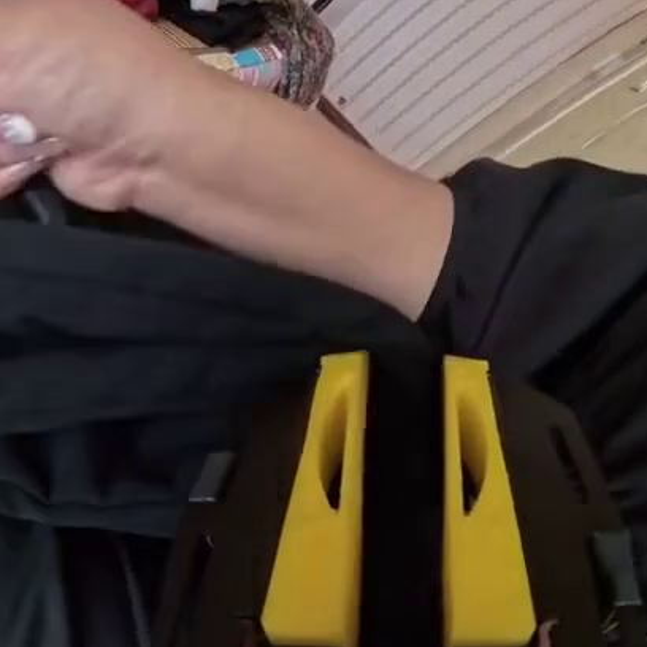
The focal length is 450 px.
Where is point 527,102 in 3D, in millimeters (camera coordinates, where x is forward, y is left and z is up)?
(2081, -1027, 1212)

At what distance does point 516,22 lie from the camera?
6.237 ft

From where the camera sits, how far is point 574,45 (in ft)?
6.153

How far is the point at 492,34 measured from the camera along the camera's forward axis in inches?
77.59

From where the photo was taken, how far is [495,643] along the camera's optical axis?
0.053 meters

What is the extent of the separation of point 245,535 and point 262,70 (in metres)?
0.977

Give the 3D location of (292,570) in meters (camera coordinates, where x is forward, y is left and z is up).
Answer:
(0.068, 0.007, -0.041)

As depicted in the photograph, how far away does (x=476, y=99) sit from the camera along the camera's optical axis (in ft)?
7.236

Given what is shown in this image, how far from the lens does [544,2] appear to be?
179.4 cm

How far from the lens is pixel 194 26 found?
2.245 ft

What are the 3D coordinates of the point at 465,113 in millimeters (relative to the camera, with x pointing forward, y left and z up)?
(2267, -737, 1182)

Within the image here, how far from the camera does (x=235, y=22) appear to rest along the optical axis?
2.539 ft

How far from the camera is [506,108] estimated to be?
2159 mm
